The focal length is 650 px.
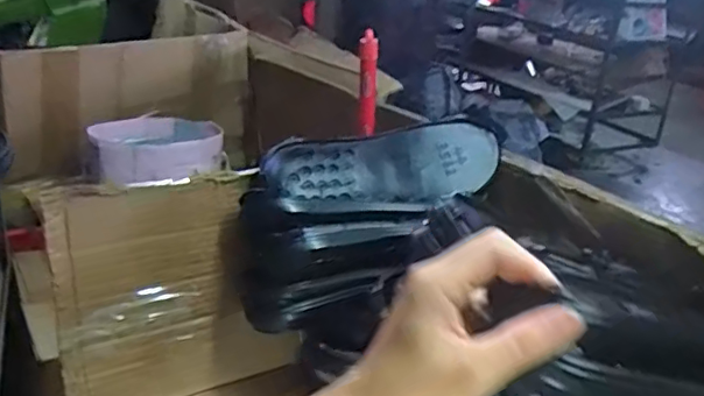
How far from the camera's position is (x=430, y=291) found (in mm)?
324

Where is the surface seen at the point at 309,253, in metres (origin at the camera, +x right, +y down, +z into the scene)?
(-0.041, 0.054, 0.634)

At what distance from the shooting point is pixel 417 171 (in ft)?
2.48

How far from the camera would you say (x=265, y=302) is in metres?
0.67

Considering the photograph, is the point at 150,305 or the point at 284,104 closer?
the point at 150,305

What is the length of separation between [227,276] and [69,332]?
16.7 cm

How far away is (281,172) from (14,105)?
65.6 cm

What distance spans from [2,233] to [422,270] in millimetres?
1127

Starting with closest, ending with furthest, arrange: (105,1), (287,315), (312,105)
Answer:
1. (287,315)
2. (312,105)
3. (105,1)

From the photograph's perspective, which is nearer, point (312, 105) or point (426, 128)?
point (426, 128)

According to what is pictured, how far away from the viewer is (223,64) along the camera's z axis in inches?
51.07

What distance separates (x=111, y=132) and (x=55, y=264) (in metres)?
0.61

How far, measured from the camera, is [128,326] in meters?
0.68

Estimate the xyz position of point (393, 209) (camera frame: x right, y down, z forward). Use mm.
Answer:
(45, 12, 707)

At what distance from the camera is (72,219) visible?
2.106 feet

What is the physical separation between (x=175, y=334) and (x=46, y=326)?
46.6cm

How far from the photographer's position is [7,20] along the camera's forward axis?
7.012ft

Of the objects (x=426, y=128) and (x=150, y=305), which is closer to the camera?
(x=150, y=305)

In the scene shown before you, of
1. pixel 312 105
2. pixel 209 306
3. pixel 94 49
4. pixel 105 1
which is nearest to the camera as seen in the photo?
pixel 209 306

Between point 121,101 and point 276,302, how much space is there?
771 millimetres

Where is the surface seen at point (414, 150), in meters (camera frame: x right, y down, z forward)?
(0.072, -0.055, 0.758)

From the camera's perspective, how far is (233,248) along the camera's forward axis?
0.71 metres

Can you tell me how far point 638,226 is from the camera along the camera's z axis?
26.58 inches
